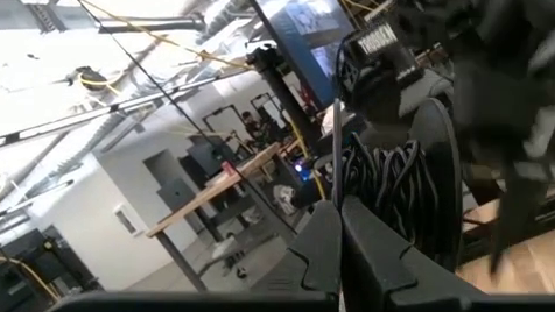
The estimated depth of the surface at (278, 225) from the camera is 307.3 centimetres.
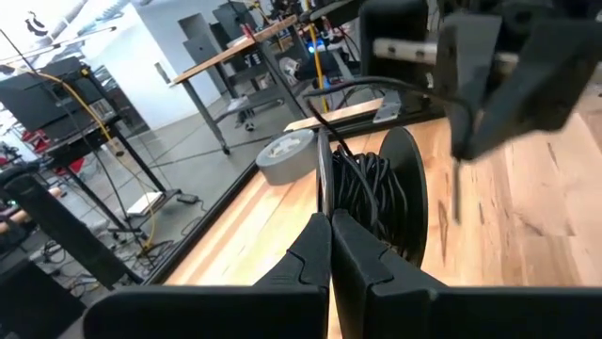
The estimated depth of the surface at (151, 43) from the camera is 525.1 centimetres.
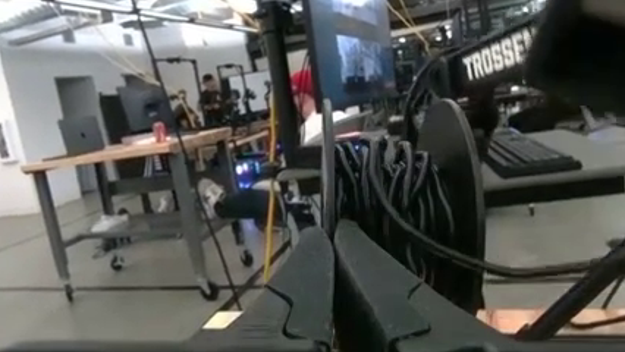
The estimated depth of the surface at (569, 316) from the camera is 63.0 centimetres.
